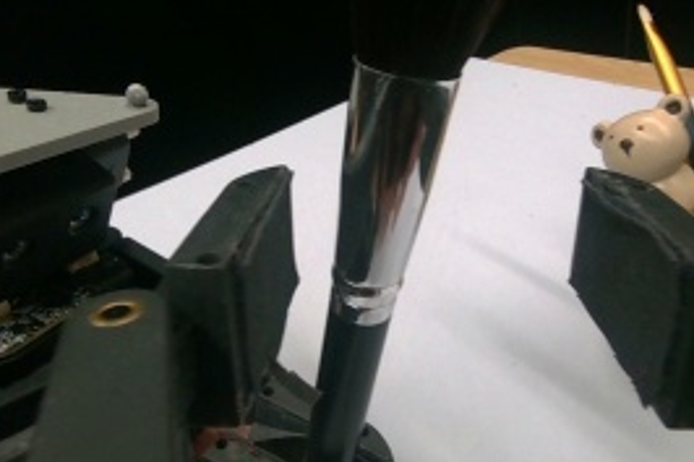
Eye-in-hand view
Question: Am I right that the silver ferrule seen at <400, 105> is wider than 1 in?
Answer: no

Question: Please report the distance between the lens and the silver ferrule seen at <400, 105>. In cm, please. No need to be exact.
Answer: Estimated at 7 cm.

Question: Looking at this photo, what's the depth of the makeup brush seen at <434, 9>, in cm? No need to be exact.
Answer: Roughly 6 cm.

